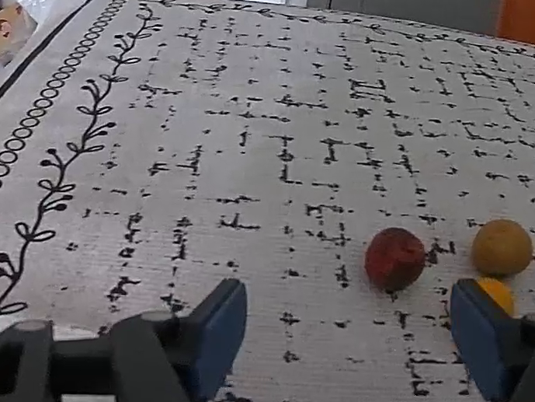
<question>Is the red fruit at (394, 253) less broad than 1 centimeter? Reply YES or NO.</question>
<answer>NO</answer>
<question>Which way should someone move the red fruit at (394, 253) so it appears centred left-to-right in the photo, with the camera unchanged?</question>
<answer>left</answer>
